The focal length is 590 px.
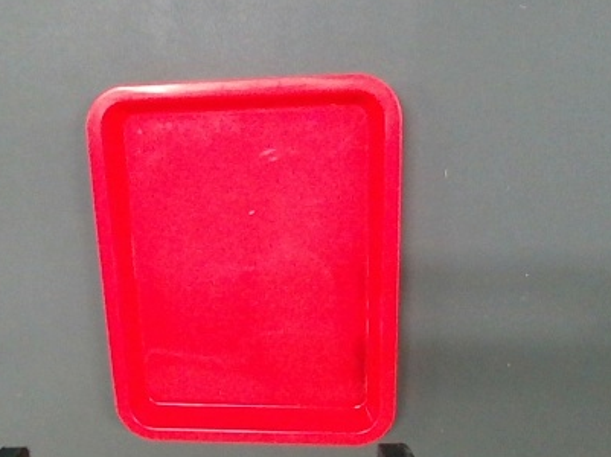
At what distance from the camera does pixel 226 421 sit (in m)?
0.558

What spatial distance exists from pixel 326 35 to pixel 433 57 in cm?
8.9

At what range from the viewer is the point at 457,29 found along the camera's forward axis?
49.9 centimetres

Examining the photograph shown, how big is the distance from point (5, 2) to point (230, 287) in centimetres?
32.1

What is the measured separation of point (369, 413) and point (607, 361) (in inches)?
8.55

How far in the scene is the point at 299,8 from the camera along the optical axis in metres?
0.497

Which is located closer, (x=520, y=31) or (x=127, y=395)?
(x=520, y=31)

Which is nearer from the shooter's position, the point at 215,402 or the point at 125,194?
the point at 125,194

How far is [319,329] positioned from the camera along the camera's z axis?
1.809 feet

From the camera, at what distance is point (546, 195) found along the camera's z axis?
0.525m

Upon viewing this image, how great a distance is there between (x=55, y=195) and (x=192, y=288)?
0.507 feet

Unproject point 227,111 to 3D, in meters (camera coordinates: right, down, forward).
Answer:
(-0.068, -0.100, 0.513)

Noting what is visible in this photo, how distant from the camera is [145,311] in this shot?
1.814ft

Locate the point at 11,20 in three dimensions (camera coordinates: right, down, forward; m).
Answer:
(-0.258, -0.183, 0.502)

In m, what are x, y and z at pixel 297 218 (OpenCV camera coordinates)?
(-0.008, -0.008, 0.532)

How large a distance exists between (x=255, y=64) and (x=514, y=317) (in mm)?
320

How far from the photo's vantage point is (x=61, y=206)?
1.750 ft

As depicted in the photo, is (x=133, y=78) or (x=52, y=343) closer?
(x=133, y=78)

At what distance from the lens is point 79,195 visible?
0.531 meters

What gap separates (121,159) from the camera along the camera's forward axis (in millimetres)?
519

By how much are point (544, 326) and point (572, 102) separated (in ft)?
0.637
